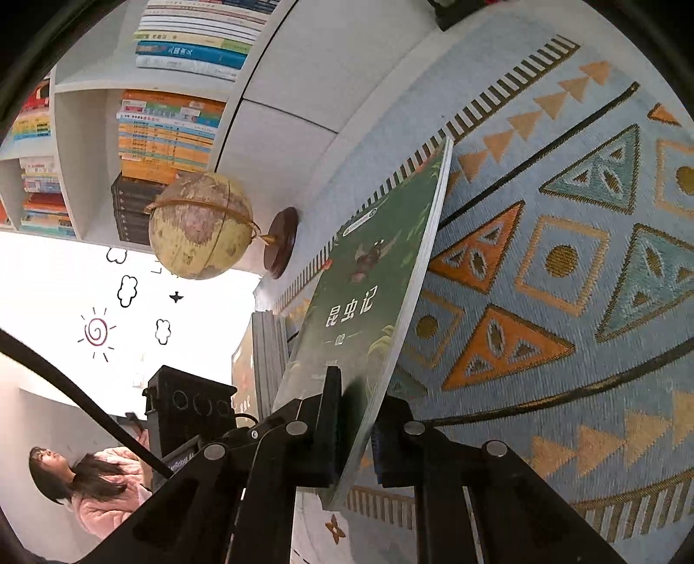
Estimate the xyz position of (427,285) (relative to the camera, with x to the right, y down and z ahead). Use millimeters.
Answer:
(53, -14, 180)

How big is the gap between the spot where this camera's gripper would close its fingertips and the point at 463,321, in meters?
0.07

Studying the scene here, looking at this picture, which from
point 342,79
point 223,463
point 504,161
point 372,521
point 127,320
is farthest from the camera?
point 127,320

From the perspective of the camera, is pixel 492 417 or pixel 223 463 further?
pixel 492 417

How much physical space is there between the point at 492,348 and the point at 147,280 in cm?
191.1

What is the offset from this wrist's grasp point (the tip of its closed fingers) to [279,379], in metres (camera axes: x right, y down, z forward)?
(-0.099, 0.063, 0.209)

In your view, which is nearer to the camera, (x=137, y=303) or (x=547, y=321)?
(x=547, y=321)

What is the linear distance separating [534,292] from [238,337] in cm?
173.5

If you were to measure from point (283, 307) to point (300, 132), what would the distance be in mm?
295

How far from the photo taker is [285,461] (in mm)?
65

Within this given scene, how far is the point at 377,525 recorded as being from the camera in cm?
17.0

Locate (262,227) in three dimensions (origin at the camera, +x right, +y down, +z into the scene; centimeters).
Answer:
(-20.7, -18.0, 57.1)

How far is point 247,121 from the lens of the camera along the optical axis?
326 mm

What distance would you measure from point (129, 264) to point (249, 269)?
136.4cm

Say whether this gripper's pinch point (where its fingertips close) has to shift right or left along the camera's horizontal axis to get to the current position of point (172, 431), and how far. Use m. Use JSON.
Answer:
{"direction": "left", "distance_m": 0.147}

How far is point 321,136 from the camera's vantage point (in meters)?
0.38

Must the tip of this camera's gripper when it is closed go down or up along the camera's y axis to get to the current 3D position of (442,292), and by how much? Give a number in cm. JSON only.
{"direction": "up", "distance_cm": 4.5}

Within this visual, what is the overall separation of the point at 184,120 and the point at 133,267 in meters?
1.56

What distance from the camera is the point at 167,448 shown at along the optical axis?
0.15 meters

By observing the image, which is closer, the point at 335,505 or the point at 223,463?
the point at 223,463

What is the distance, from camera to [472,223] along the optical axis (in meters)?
0.15

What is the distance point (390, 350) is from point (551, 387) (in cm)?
8.5

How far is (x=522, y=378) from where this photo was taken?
112mm

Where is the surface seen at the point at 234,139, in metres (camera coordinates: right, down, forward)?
(-0.198, -0.280, 0.351)

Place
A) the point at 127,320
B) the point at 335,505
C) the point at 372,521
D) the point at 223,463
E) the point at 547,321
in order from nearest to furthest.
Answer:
the point at 223,463
the point at 335,505
the point at 547,321
the point at 372,521
the point at 127,320

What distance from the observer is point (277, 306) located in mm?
447

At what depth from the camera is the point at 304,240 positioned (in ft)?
1.30
